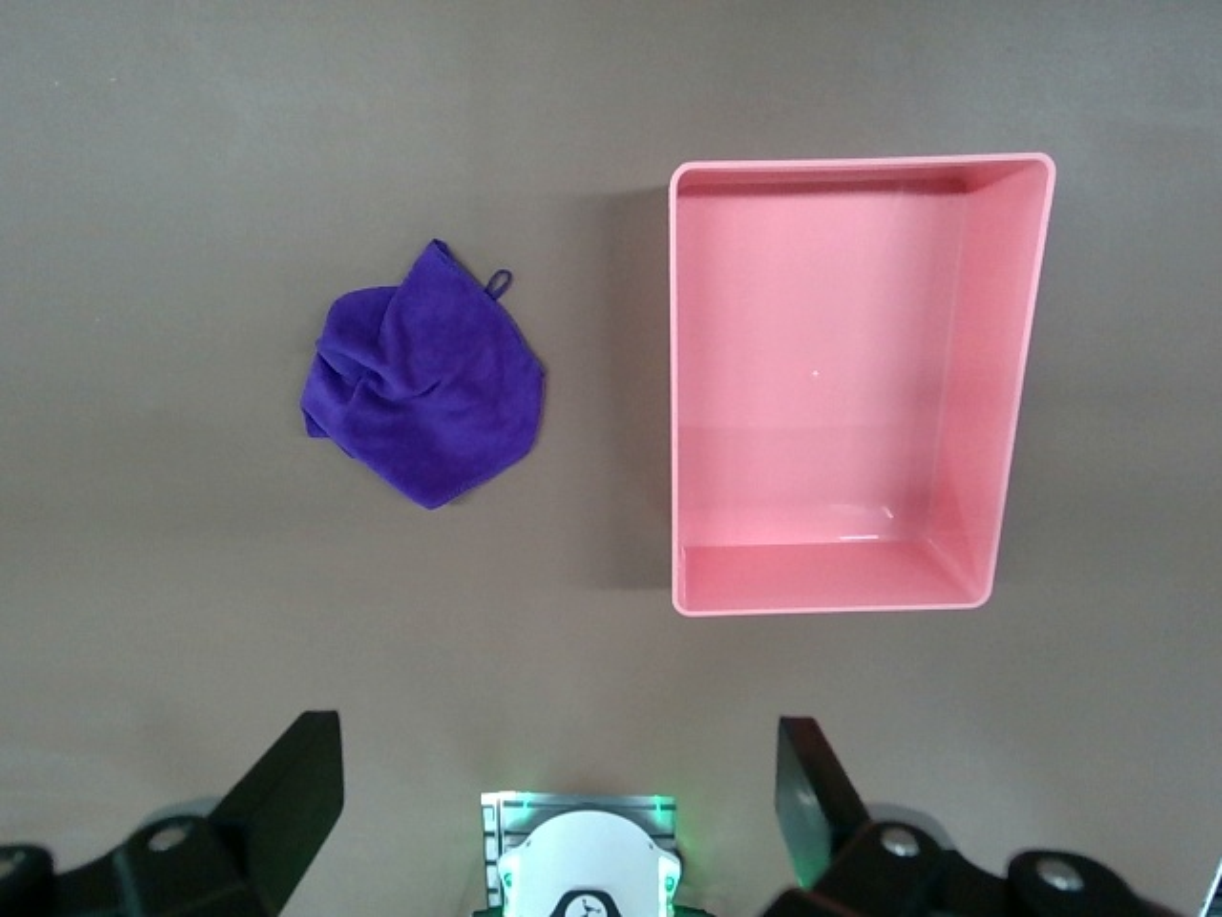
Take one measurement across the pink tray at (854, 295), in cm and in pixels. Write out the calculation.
Real size ~ 25.2 cm
Edge pixels: (673, 385), (1021, 383)
Size in pixels = sqrt((1021 - 673)**2 + (385 - 383)**2) = 348 px
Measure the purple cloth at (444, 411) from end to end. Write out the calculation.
Real size ~ 17.9 cm
Edge pixels: (370, 288), (485, 480)
Size in pixels = sqrt((485 - 370)**2 + (480 - 288)**2) = 224 px
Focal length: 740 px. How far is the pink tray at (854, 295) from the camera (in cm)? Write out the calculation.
Depth = focal length * real size / size in pixels = 740 * 25.2 / 348 = 53.6 cm
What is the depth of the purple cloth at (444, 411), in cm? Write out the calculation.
Depth = focal length * real size / size in pixels = 740 * 17.9 / 224 = 59.1 cm
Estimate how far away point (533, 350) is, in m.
0.60
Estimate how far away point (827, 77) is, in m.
0.53
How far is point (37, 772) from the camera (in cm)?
74.0
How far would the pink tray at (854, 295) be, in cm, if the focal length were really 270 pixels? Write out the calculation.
Depth = focal length * real size / size in pixels = 270 * 25.2 / 348 = 19.6 cm
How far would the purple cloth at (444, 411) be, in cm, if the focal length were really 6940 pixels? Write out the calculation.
Depth = focal length * real size / size in pixels = 6940 * 17.9 / 224 = 554.6 cm
